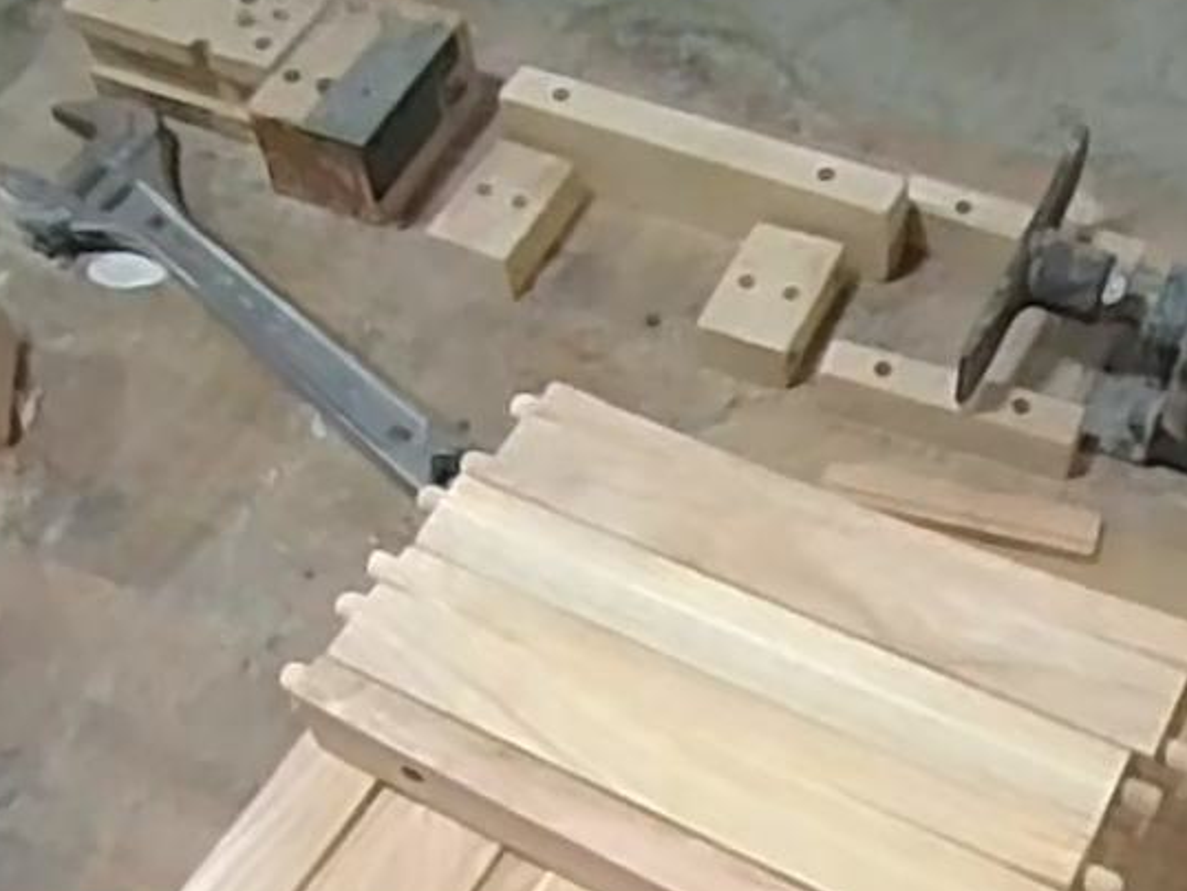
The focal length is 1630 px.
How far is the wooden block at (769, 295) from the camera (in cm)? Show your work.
Endpoints: (805, 232), (734, 375)
Physical span: about 7.9 cm
Span in pixels = sqrt((805 - 734)^2 + (375 - 232)^2) = 160 px
Depth = focal length * physical span / span in pixels = 1630 * 7.9 / 160 = 80.5 cm
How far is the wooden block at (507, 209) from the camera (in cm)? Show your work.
Endpoints: (551, 153), (476, 257)
Physical span: about 6.7 cm
Span in pixels = sqrt((551 - 476)^2 + (257 - 153)^2) = 128 px
Depth = focal length * physical span / span in pixels = 1630 * 6.7 / 128 = 85.3 cm
